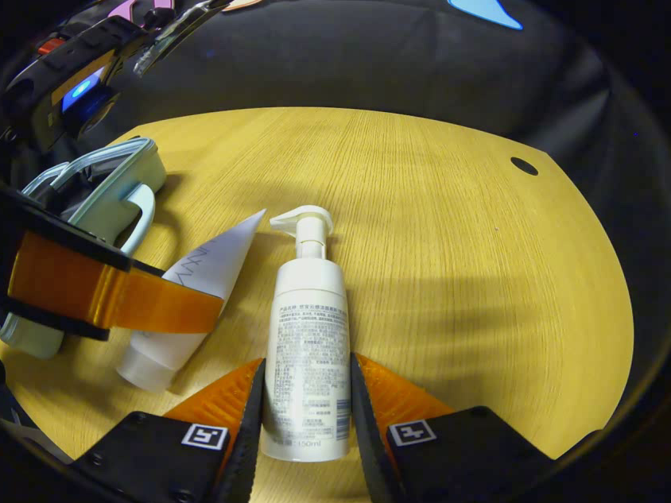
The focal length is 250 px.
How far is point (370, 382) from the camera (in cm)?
10.4
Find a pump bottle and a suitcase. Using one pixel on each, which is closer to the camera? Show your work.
Pump bottle: pixel (306, 342), depth ≈ 11.4 cm
Suitcase: pixel (118, 191), depth ≈ 18.6 cm
Depths: 11.4 < 18.6
Answer: pump bottle
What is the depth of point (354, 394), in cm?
10.1
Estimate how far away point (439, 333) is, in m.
0.145
